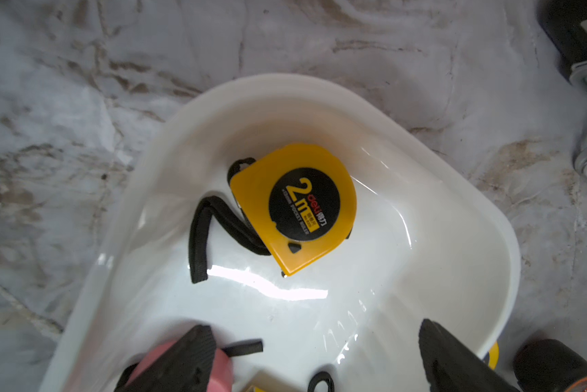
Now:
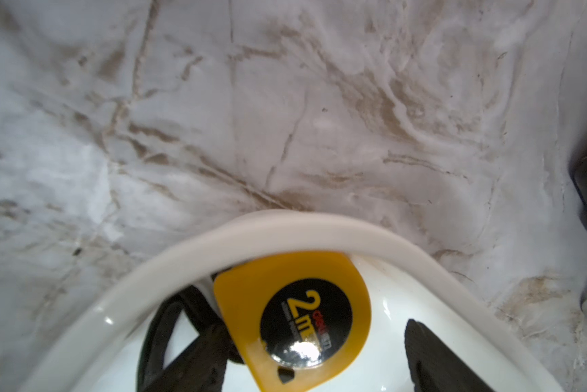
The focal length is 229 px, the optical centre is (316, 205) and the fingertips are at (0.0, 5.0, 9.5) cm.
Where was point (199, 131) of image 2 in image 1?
[164, 57]
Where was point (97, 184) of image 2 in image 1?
[101, 119]
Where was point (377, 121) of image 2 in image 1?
[318, 11]
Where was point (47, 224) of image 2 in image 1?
[77, 158]
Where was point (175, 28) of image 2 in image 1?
out of view
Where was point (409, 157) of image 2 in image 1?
[357, 41]
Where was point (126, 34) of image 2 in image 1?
out of view
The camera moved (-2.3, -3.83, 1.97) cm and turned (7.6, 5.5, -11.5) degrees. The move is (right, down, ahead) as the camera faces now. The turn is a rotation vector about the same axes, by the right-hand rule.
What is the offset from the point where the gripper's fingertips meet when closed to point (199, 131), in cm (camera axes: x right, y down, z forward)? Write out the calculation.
In image 1: (164, 57)
Lens distortion: small
Corrected for the turn = (164, 57) rotated by (-7.6, -5.5, 11.5) degrees = (175, 61)
Shift in y = 61 - 131 = -70 px
Pixels from centre = 61 - 205 = -144 px
Depth = (focal length * move down - pixels from centre * move ahead) / shift = (229 * (-3.83) - (-144) * 1.97) / (-70) = (-877.07 - (-283.68)) / (-70) = -593.39 / (-70) = 8.5 cm
Right of the camera ~ -4.3 cm
Down from the camera ~ -2.5 cm
From the fingertips = (right, down, depth) - fingertips = (-4.3, -2.5, 8.5) - (0.0, 5.0, 9.5) = (-4.3, -7.5, -1.0) cm
Between the fingers? no
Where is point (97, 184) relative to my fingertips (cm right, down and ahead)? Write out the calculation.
In image 1: (101, 119)
Lens distortion: small
Corrected for the turn = (101, 119) rotated by (-7.6, -5.5, 11.5) degrees = (90, 101)
Shift in y = 101 - 184 = -83 px
Pixels from centre = 101 - 205 = -104 px
Depth = (focal length * move down - pixels from centre * move ahead) / shift = (229 * (-3.83) - (-104) * 1.97) / (-83) = (-877.07 - (-204.88)) / (-83) = -672.19 / (-83) = 8.1 cm
Right of the camera = (x - centre x) * depth / focal length = (97 - 316) * 8.1 / 229 = -7.7 cm
Down from the camera = (y - centre y) * depth / focal length = (184 - 205) * 8.1 / 229 = -0.7 cm
From the fingertips = (right, down, depth) - fingertips = (-7.7, -0.7, 8.1) - (0.0, 5.0, 9.5) = (-7.7, -5.7, -1.4) cm
Between the fingers? no
